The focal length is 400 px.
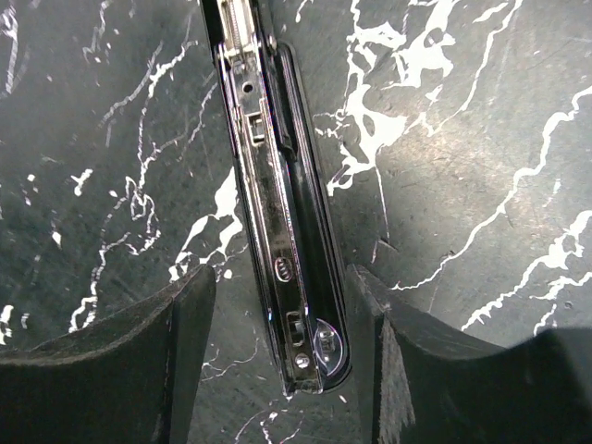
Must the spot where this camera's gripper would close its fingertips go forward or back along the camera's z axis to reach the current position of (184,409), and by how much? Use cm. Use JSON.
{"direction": "back", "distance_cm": 4.1}

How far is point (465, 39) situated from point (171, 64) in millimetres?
130

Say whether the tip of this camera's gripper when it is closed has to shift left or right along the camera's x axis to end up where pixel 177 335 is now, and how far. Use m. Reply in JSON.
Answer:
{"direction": "left", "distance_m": 0.023}

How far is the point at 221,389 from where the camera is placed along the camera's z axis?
0.200 metres

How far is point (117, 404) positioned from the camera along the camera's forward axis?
0.067m

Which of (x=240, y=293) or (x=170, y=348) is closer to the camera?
(x=170, y=348)

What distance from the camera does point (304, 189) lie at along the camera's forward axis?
0.168m

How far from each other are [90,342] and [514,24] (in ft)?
0.591

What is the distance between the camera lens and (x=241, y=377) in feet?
0.647

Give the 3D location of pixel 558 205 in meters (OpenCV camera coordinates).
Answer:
(0.105, -0.006, 0.159)

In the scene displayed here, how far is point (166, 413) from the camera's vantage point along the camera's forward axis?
92 mm

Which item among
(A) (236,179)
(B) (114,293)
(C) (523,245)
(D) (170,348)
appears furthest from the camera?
(B) (114,293)

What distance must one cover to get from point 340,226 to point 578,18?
0.400 feet

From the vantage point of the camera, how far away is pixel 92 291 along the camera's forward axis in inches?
8.32

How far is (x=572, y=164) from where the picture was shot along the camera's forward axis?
15.7cm

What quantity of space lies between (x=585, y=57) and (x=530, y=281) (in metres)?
0.090

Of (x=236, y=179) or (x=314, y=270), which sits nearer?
(x=314, y=270)

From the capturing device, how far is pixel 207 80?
18.6 cm

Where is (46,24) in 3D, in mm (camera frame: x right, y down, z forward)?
(-126, -100, 202)

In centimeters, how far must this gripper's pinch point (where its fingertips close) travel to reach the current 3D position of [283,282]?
1.4

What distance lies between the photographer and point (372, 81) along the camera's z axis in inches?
6.71

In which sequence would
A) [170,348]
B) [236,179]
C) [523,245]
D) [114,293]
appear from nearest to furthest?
[170,348] < [523,245] < [236,179] < [114,293]

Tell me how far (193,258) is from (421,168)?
114 mm

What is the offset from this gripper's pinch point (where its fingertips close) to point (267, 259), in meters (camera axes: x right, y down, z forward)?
(-0.005, -0.004, 0.014)

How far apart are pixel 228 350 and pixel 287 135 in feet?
0.356

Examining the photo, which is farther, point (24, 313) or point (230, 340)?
point (24, 313)

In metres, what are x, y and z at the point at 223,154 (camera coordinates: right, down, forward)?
(-0.034, -0.032, 0.188)
